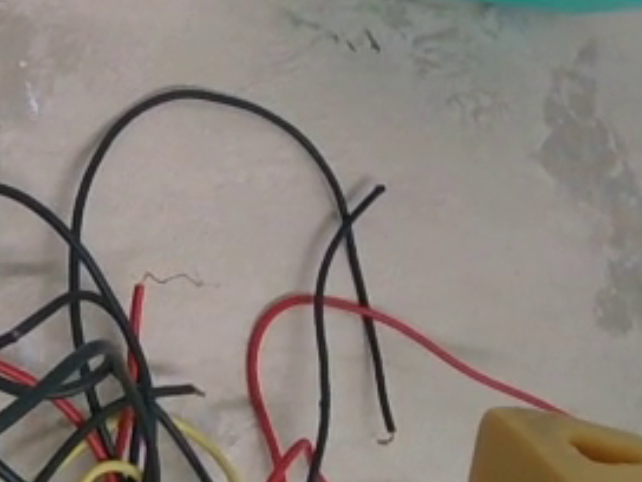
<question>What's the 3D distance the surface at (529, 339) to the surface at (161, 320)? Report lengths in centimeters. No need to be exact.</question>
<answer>22</answer>
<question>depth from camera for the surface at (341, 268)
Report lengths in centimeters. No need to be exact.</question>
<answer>38</answer>
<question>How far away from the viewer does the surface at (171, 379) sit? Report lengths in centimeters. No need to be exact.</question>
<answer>31</answer>
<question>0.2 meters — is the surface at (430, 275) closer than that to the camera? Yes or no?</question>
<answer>no</answer>
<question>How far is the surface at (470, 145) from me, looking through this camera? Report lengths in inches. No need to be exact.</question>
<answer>18</answer>
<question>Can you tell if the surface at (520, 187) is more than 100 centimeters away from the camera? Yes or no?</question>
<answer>no</answer>
